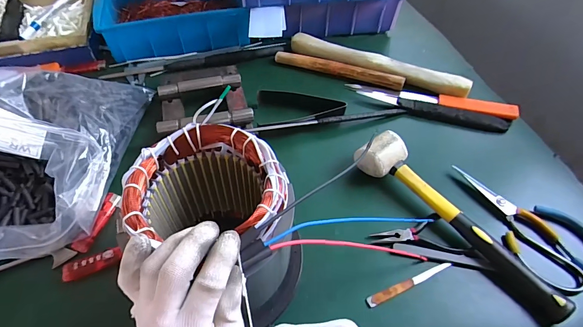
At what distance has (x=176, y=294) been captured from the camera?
0.711 feet

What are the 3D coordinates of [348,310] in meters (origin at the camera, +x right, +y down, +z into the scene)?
(0.062, 0.164, 0.389)

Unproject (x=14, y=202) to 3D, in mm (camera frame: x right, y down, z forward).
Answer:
(-379, 53, 445)

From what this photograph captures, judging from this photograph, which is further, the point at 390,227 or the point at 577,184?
the point at 577,184

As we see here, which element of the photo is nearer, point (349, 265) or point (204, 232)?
point (204, 232)

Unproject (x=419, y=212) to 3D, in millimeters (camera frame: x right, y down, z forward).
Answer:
(172, 67, 473)

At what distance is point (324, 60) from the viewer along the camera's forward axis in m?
0.63

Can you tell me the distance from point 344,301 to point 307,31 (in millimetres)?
527

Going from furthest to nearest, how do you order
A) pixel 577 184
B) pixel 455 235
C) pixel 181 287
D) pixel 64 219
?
pixel 577 184 → pixel 455 235 → pixel 64 219 → pixel 181 287

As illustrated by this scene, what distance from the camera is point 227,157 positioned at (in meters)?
0.34

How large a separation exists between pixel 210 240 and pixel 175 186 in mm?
129

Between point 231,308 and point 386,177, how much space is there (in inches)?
12.74

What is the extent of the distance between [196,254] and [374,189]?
329mm

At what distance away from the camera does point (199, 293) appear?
21.8 cm

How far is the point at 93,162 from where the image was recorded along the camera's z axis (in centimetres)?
44.0

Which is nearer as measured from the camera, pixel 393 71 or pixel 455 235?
pixel 455 235

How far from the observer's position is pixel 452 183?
0.51 meters

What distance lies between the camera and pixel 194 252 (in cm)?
22.3

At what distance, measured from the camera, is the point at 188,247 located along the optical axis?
0.733ft

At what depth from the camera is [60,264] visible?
41.0 cm

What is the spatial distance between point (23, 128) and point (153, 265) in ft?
1.17

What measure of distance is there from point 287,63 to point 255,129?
0.632 feet

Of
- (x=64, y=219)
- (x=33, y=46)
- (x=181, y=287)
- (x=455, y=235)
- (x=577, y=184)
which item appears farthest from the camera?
(x=33, y=46)
